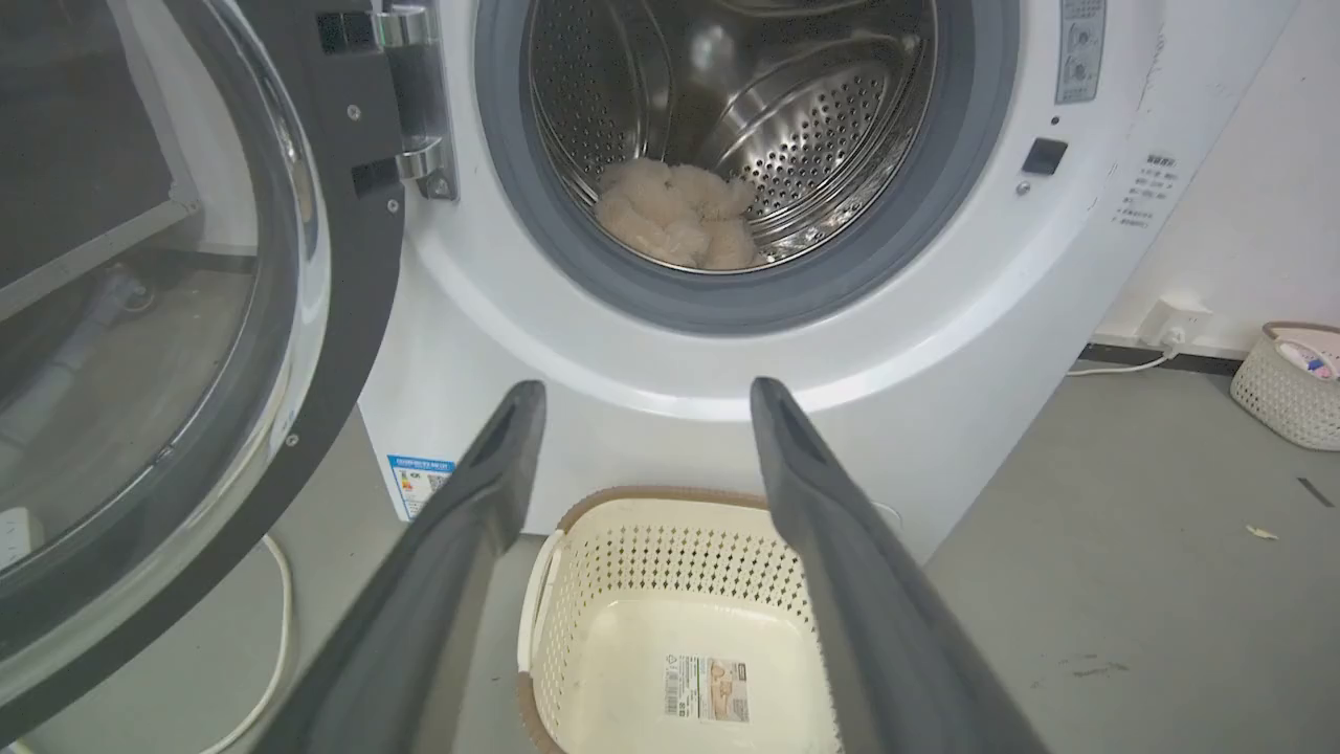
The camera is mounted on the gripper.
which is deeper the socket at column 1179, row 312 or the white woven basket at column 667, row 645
Probably the socket.
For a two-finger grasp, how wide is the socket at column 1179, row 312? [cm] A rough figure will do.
roughly 10 cm
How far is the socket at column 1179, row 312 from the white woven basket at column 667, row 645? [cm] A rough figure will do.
Approximately 116 cm.
